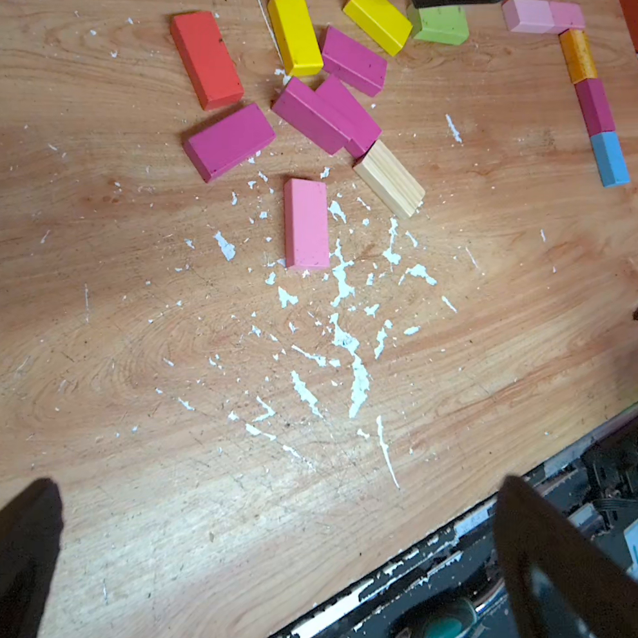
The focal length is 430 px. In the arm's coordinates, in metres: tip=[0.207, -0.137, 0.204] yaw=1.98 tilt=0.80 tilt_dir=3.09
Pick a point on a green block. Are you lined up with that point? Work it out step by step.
Green block: at (442, 24)
Spot straight below the gripper: (148, 415)
Gap right in the image ~ 0.243 m
Gap up in the image ~ 0.316 m
Image right, in the arm's axes = (cos(yaw), sin(yaw)) = (cos(1.98), sin(1.98)) = (-0.398, 0.917)
Image up, in the arm's axes = (-sin(yaw), cos(yaw)) = (-0.917, -0.398)
Move = gap right * image right + gap up * image up = 0.243 * (-0.398, 0.917) + 0.316 * (-0.917, -0.398) = (-0.386, 0.097) m
Goal = tip + move = (0.207, -0.137) + (-0.386, 0.097) = (-0.179, -0.040) m
Distance to move = sqrt((-0.386)**2 + 0.097**2) = 0.398 m
Lined up (within 0.02 m)? 0.398 >= 0.02, so no
